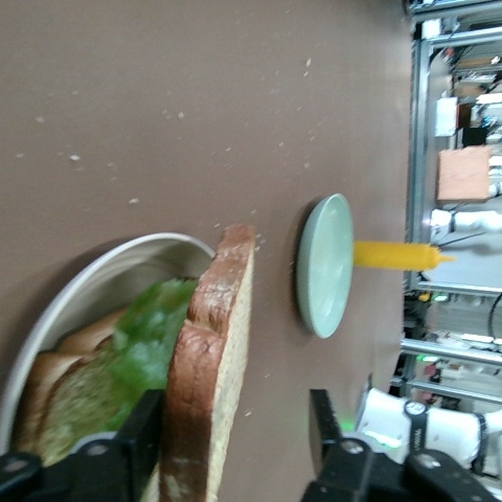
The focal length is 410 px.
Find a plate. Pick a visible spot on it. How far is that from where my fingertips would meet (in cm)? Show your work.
Where the fingertips would meet: pixel (237, 408), depth ≈ 16.4 cm
Plate: pixel (327, 243), depth ≈ 61.6 cm
Ahead = object depth - fingertip depth = 61.6 - 16.4 = 45.2 cm
Right of the fingertips ≈ 10.9 cm
Down from the fingertips ≈ -8.1 cm
Straight-line distance = √(ahead² + right² + down²) = √(45.2² + 10.9² + (-8.1)²) = 47.2 cm
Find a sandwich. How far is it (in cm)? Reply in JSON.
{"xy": [179, 340], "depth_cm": 14.6}
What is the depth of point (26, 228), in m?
0.196
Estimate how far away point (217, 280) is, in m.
0.170
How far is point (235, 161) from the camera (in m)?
0.368
